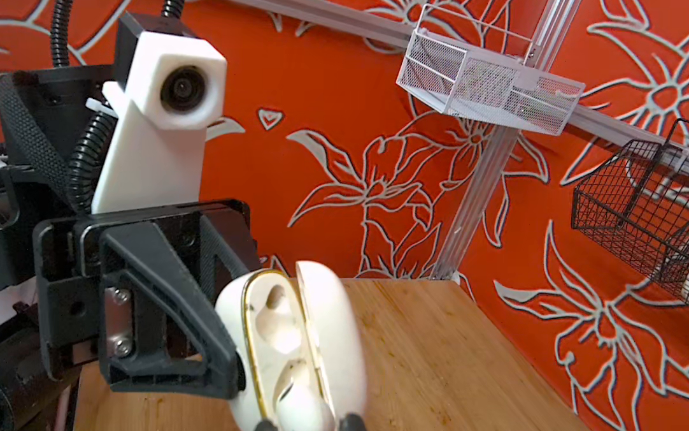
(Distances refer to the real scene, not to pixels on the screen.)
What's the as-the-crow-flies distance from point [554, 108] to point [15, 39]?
0.772 metres.
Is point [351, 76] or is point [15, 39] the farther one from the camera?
Point [351, 76].
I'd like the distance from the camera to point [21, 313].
0.342 metres.
